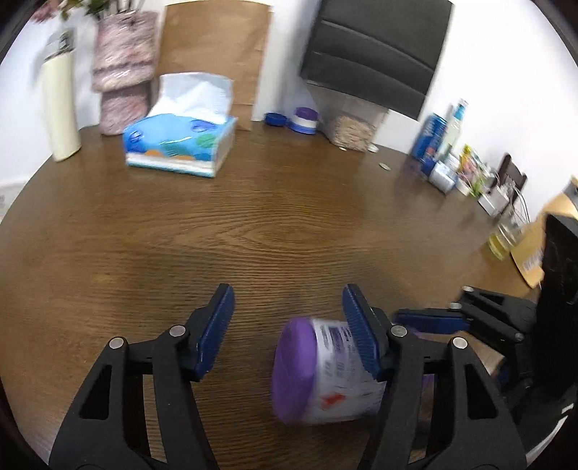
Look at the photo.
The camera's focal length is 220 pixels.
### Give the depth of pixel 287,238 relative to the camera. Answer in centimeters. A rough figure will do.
22

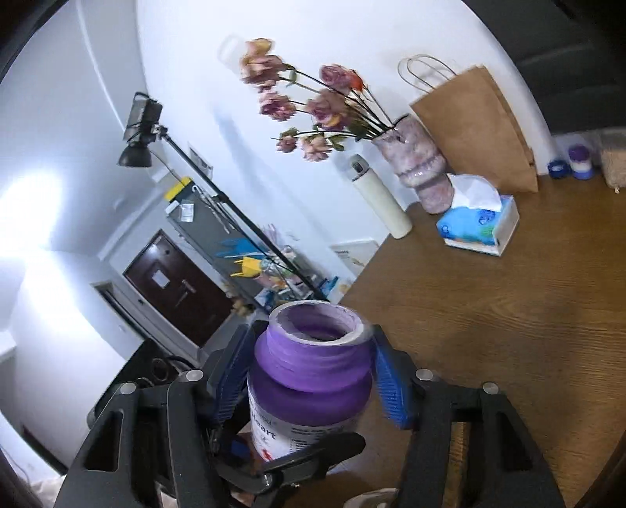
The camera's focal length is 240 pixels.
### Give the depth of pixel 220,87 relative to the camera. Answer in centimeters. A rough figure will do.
82

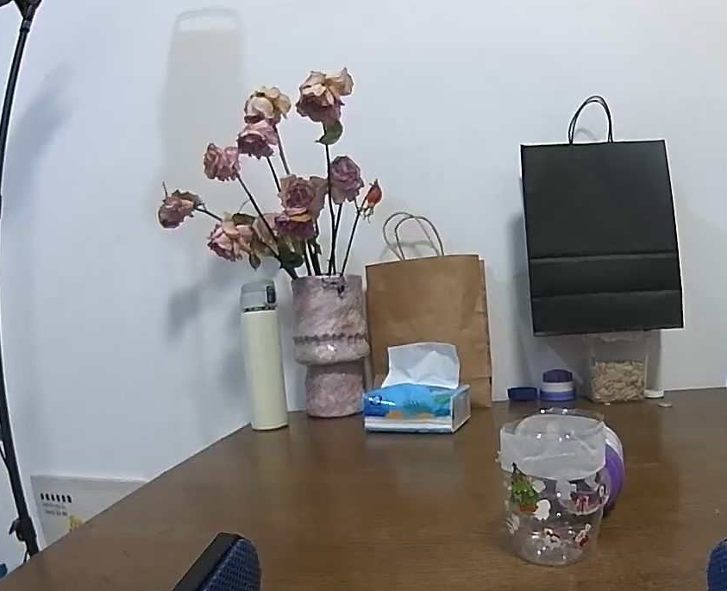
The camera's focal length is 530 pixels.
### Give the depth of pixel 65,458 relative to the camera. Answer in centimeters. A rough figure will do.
114

